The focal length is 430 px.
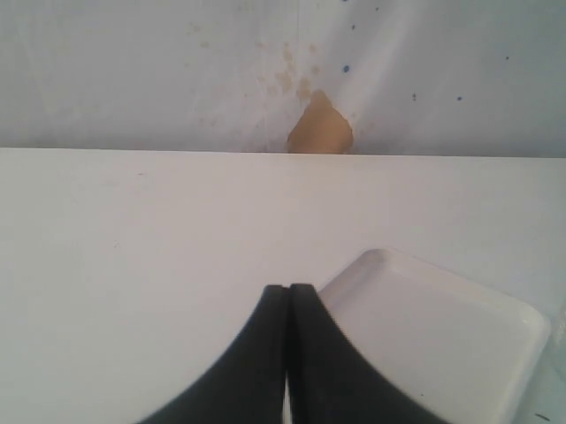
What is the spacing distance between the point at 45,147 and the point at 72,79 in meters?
0.15

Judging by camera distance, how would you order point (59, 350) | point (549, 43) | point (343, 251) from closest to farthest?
point (59, 350) → point (343, 251) → point (549, 43)

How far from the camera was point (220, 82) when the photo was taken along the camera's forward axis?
2.260 ft

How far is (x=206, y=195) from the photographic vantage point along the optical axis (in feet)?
1.96

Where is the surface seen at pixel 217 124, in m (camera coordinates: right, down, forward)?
(-0.107, -0.115, 0.729)

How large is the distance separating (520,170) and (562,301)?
31.6 centimetres

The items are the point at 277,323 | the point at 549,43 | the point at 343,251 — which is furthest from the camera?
the point at 549,43

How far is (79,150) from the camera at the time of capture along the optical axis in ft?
2.44

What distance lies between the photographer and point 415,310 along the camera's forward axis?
1.300 feet

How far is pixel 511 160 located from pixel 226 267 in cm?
51.1

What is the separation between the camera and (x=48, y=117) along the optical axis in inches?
28.67

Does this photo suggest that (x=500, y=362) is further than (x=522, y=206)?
No

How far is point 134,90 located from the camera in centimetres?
69.8

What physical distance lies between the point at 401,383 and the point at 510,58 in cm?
54.3

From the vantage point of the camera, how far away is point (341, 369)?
0.07 metres

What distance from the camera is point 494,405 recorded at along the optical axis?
1.026 ft

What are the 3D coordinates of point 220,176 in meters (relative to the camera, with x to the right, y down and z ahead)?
(-0.092, -0.025, 0.656)

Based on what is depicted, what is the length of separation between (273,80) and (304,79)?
0.160ft

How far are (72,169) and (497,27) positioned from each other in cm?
66.7

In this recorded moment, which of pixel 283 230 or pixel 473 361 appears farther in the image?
pixel 283 230

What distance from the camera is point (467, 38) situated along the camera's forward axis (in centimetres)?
64.5

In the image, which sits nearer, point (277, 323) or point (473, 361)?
point (277, 323)

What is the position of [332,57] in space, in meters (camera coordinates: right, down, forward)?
(0.077, -0.206, 0.666)
